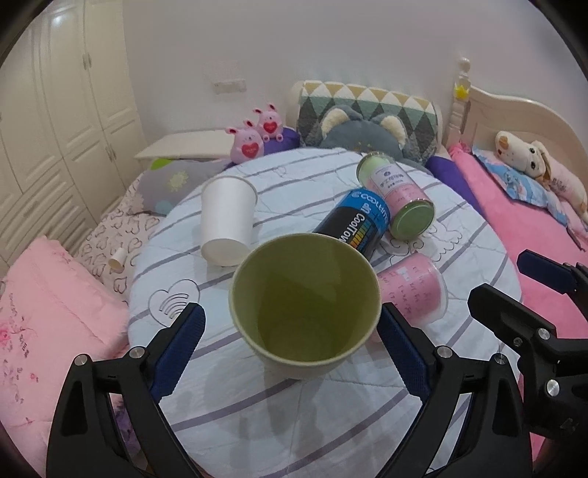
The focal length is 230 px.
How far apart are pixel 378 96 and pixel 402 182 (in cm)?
86.8

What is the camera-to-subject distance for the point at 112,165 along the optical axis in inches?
50.65

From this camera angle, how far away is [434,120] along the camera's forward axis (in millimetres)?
757

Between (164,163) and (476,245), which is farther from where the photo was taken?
(164,163)

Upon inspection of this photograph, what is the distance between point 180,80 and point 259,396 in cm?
168.9

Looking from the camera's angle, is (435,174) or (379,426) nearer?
(379,426)

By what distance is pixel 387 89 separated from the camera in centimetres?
86.4

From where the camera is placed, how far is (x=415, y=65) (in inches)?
28.03

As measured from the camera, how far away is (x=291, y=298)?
0.168 meters

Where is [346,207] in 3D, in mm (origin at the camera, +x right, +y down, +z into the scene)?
(57, -34, 220)

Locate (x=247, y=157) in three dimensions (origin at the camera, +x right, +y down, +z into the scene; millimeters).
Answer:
(-130, -263, 673)

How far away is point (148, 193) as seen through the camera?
98.5 cm

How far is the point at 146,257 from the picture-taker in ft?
0.836

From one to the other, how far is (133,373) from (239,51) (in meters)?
1.418

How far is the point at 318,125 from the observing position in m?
0.898

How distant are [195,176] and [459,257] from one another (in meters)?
0.998

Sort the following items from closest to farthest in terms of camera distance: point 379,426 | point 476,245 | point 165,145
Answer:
point 379,426 < point 476,245 < point 165,145

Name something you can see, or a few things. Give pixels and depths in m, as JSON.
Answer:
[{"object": "round quilted table", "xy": [294, 411], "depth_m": 0.139}, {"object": "white paper cup", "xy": [227, 221], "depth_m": 0.221}, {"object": "green cup", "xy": [305, 305], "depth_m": 0.175}]
